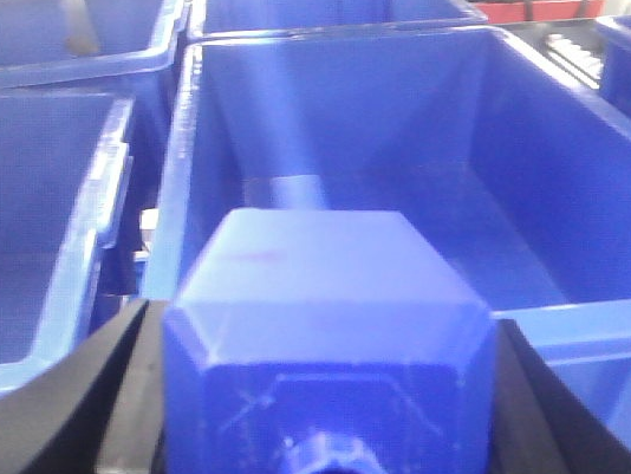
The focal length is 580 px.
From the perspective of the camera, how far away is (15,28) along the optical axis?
84.2 cm

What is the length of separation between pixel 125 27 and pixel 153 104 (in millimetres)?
363

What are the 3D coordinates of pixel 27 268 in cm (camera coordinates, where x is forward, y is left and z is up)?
(56.5, 27.7, -3.1)

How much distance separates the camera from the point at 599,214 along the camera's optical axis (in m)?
0.464

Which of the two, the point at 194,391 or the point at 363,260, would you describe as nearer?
the point at 194,391

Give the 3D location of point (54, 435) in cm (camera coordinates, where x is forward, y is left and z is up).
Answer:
(6.8, 3.0, -2.3)

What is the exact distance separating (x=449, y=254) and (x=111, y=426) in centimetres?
53.2

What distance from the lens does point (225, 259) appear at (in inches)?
3.60

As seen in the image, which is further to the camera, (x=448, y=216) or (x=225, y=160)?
(x=448, y=216)

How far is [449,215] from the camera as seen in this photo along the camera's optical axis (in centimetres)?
64.0

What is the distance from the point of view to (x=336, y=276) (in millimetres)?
87

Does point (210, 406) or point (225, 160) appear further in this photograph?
point (225, 160)

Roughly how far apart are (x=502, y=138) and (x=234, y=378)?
1.984 feet

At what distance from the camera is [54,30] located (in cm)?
84.4

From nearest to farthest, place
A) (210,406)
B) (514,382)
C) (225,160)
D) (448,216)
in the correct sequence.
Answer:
(210,406)
(514,382)
(225,160)
(448,216)

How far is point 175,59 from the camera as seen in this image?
0.575m

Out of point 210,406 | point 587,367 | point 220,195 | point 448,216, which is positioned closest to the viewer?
point 210,406

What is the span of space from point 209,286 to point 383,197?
0.592 meters

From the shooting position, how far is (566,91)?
48.3 centimetres

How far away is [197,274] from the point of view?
0.087 meters

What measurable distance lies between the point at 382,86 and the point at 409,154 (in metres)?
0.092

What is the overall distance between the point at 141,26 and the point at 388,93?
41.9 centimetres

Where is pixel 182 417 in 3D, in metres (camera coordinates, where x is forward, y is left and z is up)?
(0.073, 0.016, -0.022)
